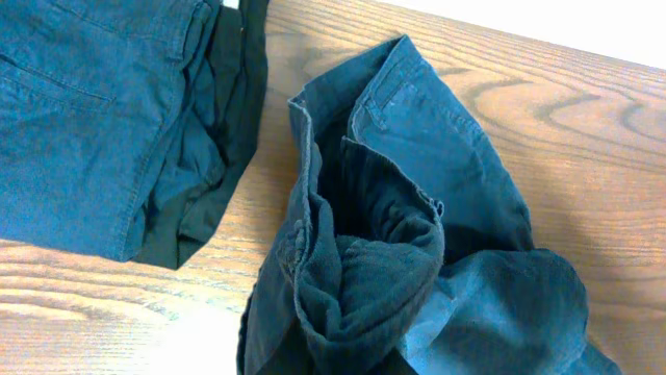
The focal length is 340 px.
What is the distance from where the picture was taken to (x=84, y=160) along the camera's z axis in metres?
0.23

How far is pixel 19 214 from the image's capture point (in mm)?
213

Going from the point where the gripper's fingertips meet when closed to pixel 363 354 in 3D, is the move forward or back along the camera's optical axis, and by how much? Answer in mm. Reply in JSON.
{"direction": "back", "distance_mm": 33}

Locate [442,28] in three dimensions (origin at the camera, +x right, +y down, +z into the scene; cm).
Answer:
(12.9, -19.1, 40.4)

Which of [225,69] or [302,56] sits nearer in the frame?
[225,69]

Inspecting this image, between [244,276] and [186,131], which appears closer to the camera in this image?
[186,131]

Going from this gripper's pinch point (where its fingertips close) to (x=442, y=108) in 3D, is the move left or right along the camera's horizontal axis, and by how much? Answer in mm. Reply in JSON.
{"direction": "right", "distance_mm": 114}

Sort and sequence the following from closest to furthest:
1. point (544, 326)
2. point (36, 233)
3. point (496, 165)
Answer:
point (36, 233) < point (544, 326) < point (496, 165)

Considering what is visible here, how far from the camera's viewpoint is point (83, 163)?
0.22 metres

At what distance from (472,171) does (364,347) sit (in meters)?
0.32

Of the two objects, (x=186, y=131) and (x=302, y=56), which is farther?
(x=302, y=56)

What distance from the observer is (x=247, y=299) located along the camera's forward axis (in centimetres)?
30.3

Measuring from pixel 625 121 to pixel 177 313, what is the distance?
58.9 centimetres

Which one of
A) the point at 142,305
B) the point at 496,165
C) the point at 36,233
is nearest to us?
the point at 36,233

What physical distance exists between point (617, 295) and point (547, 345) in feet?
0.58

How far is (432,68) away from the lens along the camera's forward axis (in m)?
0.37

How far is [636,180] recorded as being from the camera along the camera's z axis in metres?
0.44

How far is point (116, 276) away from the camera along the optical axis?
0.922 feet

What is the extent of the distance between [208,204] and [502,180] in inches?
11.57

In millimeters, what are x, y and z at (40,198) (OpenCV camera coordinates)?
(-191, 7, 216)

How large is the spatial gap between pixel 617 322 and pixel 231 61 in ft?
1.69

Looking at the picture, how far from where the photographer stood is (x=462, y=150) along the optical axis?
35.5cm

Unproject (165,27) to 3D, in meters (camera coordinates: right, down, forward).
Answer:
(-0.124, -0.117, 0.244)

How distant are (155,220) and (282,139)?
136 millimetres

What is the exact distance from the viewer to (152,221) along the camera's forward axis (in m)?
0.26

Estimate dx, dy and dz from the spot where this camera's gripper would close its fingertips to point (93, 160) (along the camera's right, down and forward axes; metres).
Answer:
(-0.162, -0.052, 0.130)

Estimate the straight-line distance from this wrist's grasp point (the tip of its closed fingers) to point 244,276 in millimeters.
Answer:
230
